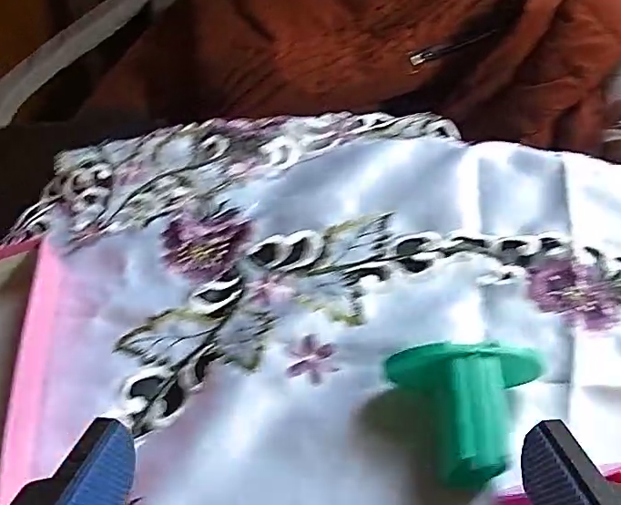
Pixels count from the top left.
- larger camera distance pixel x=227, y=126 or pixel x=1, y=353: Pixel x=227, y=126.
- range to pixel x=334, y=210: 367 mm.
- Distance (pixel x=12, y=437, pixel x=100, y=249): 164 mm.
- pixel x=1, y=353 to pixel x=460, y=456 dist: 278 mm.
- pixel x=334, y=210 to pixel x=45, y=140 dist: 336 mm.
- estimated depth of pixel x=100, y=249: 372 mm.
- pixel x=460, y=456 camera range: 210 mm.
- larger camera distance pixel x=45, y=140 or pixel x=12, y=437: Pixel x=45, y=140.
